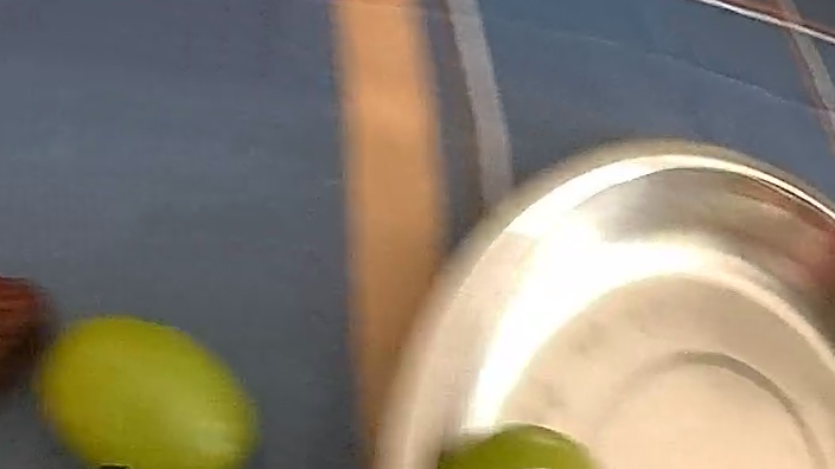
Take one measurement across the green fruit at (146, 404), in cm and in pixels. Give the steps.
Actual size ≈ 5.3 cm
Endpoints: (42, 364), (254, 446)
Size in the image = √((254 − 42)² + (446 − 364)²) = 227 px
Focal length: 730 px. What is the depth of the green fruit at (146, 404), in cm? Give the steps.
Depth = focal length × actual size / size in the image = 730 × 5.3 / 227 = 17.0 cm
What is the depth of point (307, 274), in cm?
20.3
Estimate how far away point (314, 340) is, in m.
0.20
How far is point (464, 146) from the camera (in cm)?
22.3
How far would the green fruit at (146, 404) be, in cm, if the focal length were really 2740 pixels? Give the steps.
Depth = focal length × actual size / size in the image = 2740 × 5.3 / 227 = 64.0 cm
